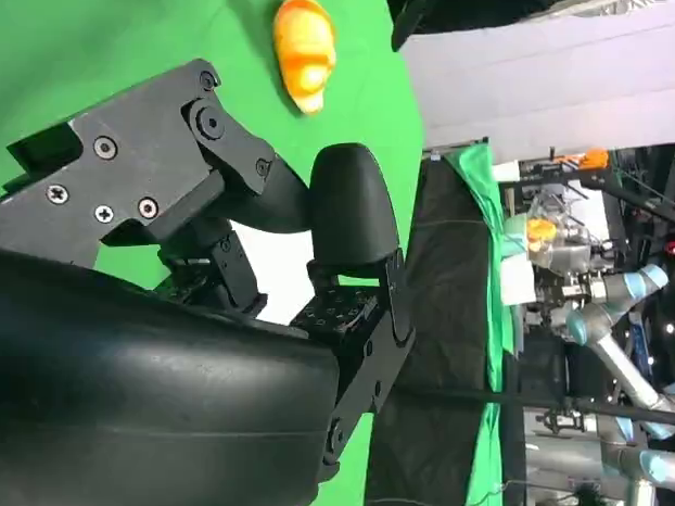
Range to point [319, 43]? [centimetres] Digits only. 37.6
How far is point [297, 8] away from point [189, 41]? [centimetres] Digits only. 12.3
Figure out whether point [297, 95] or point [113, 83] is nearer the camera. point [113, 83]
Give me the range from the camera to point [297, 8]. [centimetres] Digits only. 36.7
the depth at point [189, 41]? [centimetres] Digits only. 29.0
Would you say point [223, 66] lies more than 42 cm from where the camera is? no
